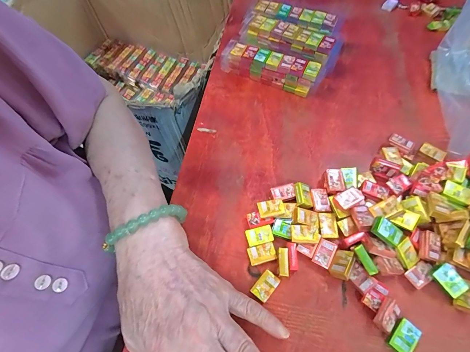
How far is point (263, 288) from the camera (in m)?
0.23
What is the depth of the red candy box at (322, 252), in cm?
24.7
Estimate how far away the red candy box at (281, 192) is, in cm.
28.2
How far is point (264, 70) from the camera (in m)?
0.34
